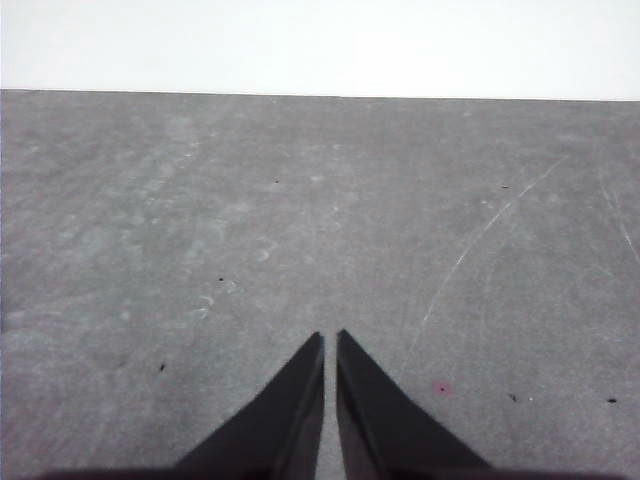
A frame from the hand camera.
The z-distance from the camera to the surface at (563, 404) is 0.244 m.
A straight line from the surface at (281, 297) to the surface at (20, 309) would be 0.173 m long.
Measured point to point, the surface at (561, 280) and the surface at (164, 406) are 0.279 m apart.
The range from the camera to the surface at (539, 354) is 0.272 m.
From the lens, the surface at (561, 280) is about 0.332 m away.
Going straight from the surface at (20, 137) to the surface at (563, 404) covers 0.633 m.
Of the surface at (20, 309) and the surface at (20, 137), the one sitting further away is the surface at (20, 137).
